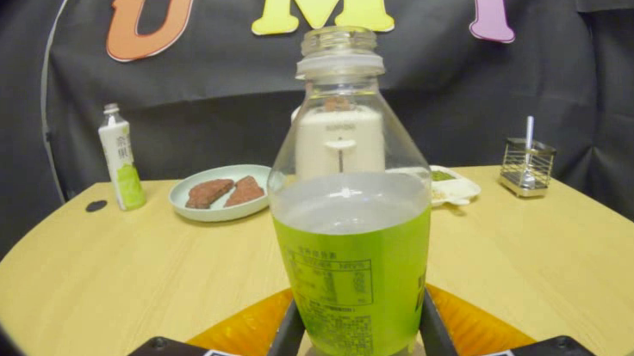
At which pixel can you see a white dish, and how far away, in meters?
(456,190), 0.412 meters

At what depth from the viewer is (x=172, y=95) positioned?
556 mm

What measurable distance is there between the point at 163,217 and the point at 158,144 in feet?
0.92

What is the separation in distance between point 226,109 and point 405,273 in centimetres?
57.5

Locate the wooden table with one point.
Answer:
(133, 279)

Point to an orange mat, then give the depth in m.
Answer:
(241, 334), 0.096 m

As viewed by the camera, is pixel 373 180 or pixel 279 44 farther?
pixel 279 44

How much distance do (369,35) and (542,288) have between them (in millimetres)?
301

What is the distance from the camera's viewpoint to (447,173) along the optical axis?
0.49m

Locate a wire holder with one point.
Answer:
(528, 168)

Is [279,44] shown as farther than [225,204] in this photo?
Yes

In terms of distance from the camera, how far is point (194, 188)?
465mm

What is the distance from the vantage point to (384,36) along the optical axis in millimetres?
529

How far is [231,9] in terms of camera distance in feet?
1.65

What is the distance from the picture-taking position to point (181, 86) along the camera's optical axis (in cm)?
55.1

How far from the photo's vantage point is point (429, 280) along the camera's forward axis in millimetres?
242

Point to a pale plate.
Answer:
(178, 203)

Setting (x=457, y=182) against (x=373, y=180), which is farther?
(x=457, y=182)

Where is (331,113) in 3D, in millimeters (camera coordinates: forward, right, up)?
(96, 5, 26)

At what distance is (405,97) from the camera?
57.6 centimetres

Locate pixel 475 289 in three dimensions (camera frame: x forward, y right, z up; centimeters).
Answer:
(21.7, 14.9, -12.7)

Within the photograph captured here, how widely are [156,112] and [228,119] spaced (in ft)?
0.65
